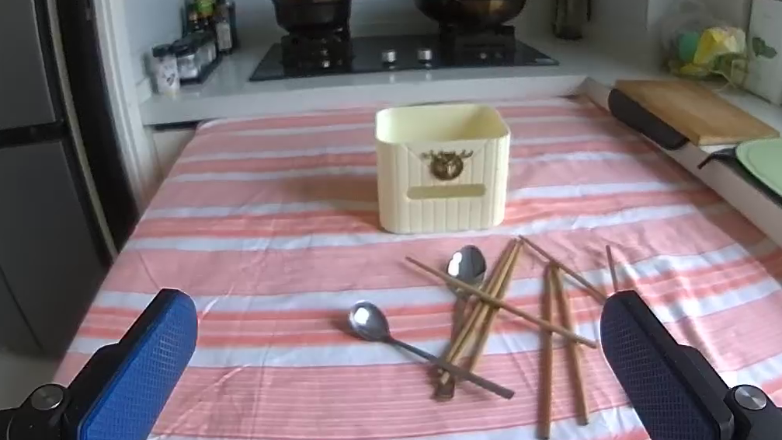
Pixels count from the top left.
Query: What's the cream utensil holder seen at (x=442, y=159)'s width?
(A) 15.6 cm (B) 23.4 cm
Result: (A)
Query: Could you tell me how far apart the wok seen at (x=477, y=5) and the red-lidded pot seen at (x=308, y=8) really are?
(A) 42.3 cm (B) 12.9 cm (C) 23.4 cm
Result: (A)
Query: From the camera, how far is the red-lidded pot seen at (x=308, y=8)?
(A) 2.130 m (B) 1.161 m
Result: (B)
